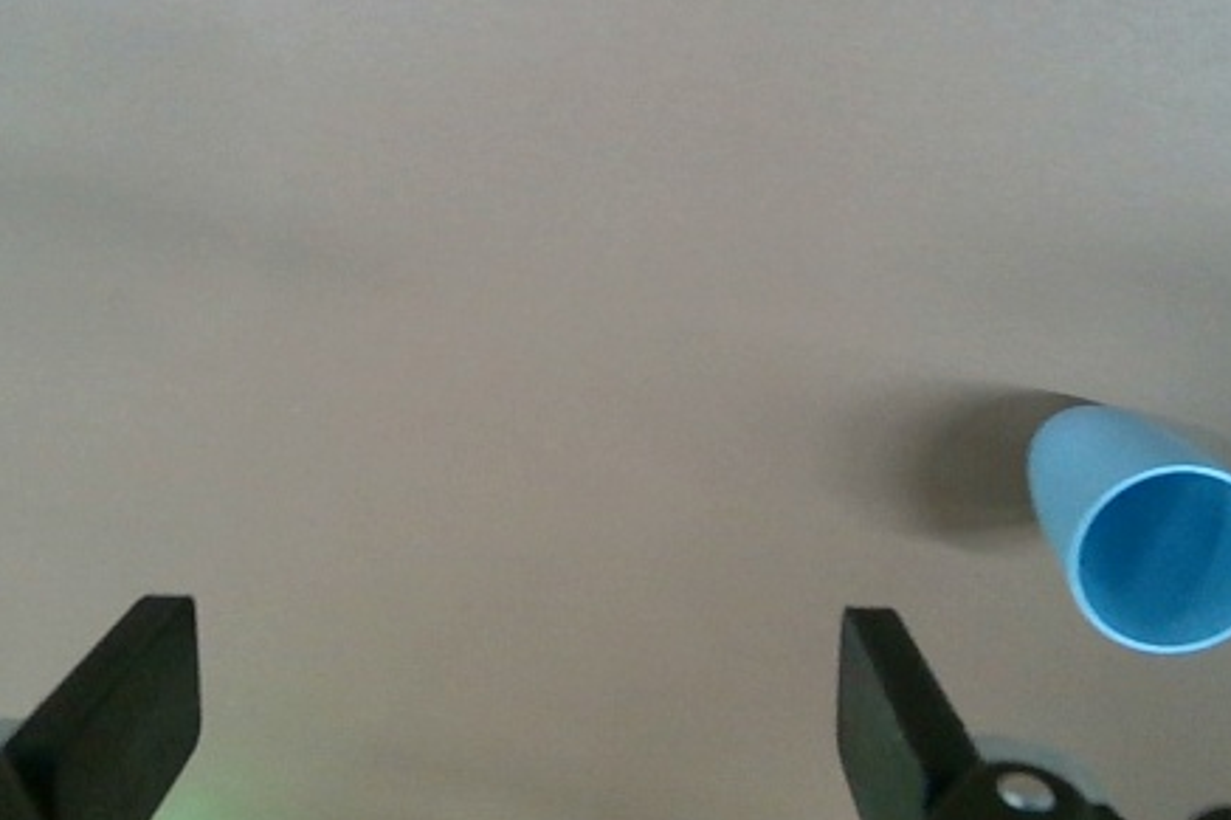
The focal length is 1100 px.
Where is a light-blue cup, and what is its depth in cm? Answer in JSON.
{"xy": [1164, 539], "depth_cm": 47.2}
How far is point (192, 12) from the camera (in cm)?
52.1
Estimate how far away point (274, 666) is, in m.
0.591
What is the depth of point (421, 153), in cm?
52.2
